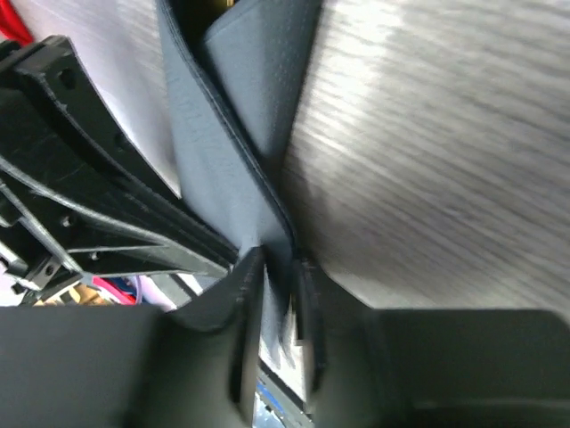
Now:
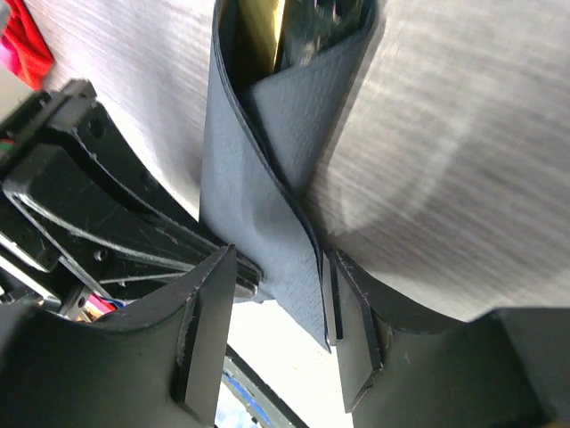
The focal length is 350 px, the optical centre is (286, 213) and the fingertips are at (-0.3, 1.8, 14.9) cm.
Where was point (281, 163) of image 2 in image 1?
[246, 126]
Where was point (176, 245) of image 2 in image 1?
[147, 213]
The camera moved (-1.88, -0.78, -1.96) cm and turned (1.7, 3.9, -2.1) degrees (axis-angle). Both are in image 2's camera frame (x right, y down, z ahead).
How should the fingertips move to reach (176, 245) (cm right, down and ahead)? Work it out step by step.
In image 1: (147, 213)
Lens distortion: small
Corrected for the turn = (147, 213) rotated by (-1.7, -3.9, 2.1) degrees = (118, 218)
Shift in x = 118 - 176 = -58 px
Pixels from centre = 118 - 286 = -168 px
Depth = (focal length · move right - pixels from centre · move ahead) / shift = (350 · (-1.88) - (-168) · (-1.96)) / (-58) = (-658 - 329.28) / (-58) = -987.28 / (-58) = 17.0 cm
Right of the camera = (x - centre x) · depth / focal length = (176 - 286) · 17.0 / 350 = -5.3 cm
Down from the camera = (y - centre y) · depth / focal length = (245 - 213) · 17.0 / 350 = 1.6 cm
Offset = (right, down, depth) - fingertips = (-5.3, 1.6, 17.0) - (-0.3, 1.8, 14.9) = (-5.0, -0.2, 2.1) cm
If I closed now, would that point be between the fingertips? no
